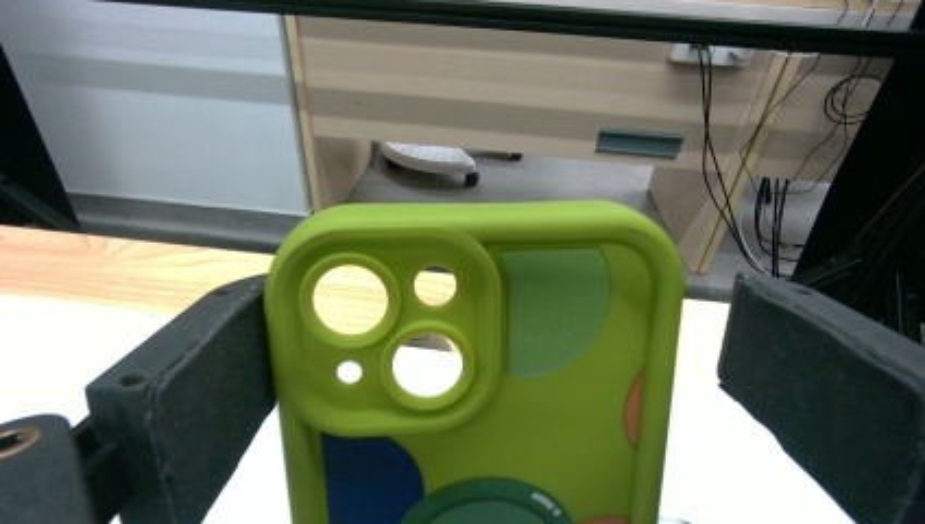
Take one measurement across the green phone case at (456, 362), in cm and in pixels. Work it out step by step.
True span ≈ 7.6 cm
Opposite edges: (271, 362), (675, 362)
Span in the image = 675 - 271 = 404 px
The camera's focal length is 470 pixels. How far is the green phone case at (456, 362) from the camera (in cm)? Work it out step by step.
Depth = focal length * true span / span in the image = 470 * 7.6 / 404 = 8.8 cm
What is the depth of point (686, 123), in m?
1.185
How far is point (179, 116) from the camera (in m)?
1.308
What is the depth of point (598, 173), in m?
1.973
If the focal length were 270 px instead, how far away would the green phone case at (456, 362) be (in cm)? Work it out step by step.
Depth = focal length * true span / span in the image = 270 * 7.6 / 404 = 5.1 cm
